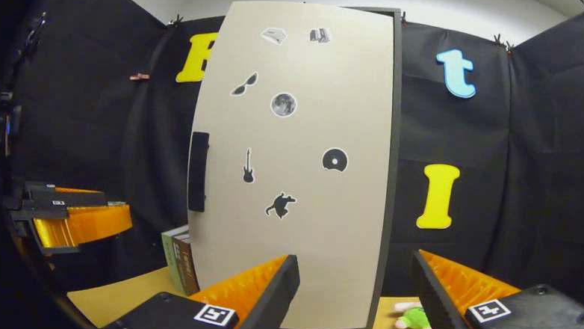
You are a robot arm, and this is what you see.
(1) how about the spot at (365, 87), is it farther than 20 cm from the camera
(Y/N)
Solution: Y
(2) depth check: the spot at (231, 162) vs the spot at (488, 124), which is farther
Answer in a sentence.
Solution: That's the spot at (488, 124).
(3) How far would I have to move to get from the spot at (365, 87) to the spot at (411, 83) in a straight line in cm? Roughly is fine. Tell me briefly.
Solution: Around 60 cm.
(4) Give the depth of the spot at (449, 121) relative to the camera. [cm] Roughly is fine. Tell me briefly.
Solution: Maybe 77 cm.
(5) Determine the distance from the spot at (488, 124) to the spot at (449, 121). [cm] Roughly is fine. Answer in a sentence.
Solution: My estimate is 19 cm.
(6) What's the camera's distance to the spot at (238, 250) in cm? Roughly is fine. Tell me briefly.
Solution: Roughly 40 cm from the viewpoint.
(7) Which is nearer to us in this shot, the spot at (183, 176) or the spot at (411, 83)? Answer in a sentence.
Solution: The spot at (411, 83) is closer to the camera.
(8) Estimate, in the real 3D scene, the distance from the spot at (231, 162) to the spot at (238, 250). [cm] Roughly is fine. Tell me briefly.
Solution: About 17 cm, straight-line.
